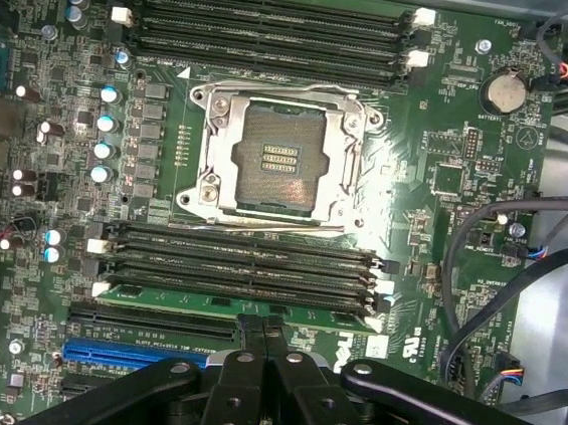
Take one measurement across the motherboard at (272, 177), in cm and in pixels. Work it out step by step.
Real size ≈ 29.4 cm
Opposite edges: (1, 195), (542, 160)
Size in the image = √((542 - 1)² + (195 - 160)²) = 542 px
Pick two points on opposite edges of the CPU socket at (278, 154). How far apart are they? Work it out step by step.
Real size ≈ 8.3 cm
Opposite edges: (201, 147), (359, 163)
Size in the image = √((359 - 201)² + (163 - 147)²) = 159 px
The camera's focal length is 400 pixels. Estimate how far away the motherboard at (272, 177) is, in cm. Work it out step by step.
Distance from the camera = focal length · real size / size in the image = 400 · 29.4 / 542 = 21.7 cm
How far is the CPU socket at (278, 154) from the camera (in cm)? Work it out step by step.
Distance from the camera = focal length · real size / size in the image = 400 · 8.3 / 159 = 20.9 cm
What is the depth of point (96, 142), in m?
0.21
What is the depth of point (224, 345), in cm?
21.7
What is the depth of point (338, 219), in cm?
20.9
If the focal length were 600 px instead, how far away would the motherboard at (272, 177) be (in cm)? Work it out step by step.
Distance from the camera = focal length · real size / size in the image = 600 · 29.4 / 542 = 32.5 cm
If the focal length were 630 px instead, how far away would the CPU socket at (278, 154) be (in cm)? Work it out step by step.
Distance from the camera = focal length · real size / size in the image = 630 · 8.3 / 159 = 32.9 cm
